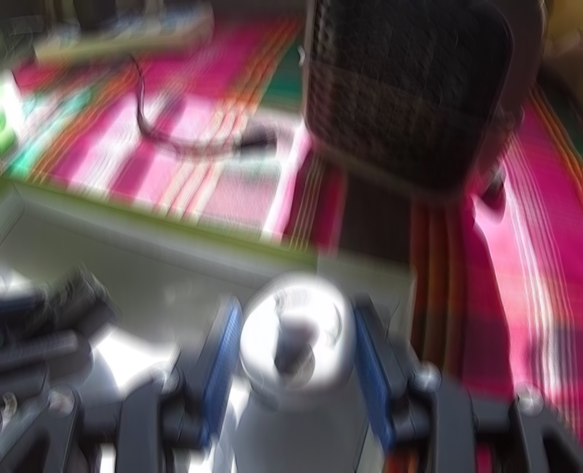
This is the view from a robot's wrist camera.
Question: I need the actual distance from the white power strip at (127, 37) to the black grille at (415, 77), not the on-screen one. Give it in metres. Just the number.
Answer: 0.328

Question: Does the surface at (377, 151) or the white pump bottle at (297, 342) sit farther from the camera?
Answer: surface at (377, 151)

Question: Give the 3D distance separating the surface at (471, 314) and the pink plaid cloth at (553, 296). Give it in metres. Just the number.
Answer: 0.058

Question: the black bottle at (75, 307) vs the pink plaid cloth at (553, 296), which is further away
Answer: pink plaid cloth

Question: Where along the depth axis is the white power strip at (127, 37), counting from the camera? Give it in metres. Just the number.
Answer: 0.313

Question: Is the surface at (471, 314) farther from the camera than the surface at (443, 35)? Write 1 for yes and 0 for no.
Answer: 1

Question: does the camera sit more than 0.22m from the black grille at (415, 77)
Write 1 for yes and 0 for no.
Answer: 0

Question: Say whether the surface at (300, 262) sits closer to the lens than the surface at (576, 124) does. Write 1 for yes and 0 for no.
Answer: 1

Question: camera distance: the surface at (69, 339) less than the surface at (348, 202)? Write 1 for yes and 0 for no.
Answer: 1

